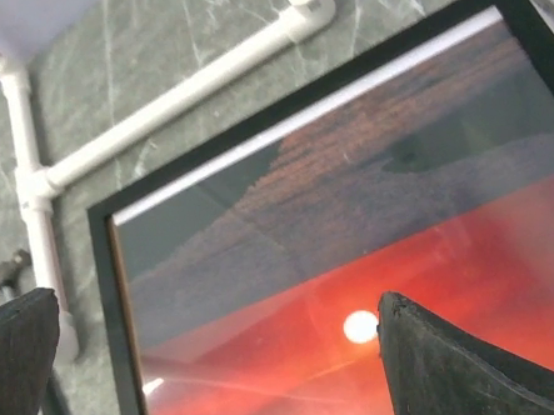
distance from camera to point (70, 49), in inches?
26.8
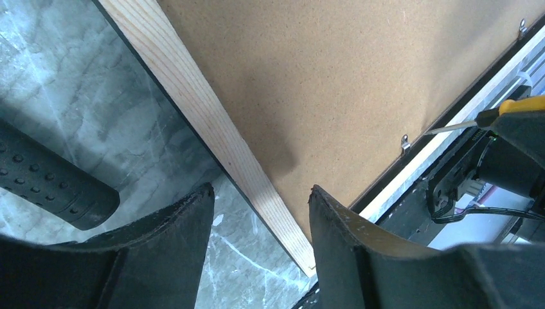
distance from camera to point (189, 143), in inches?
5.3
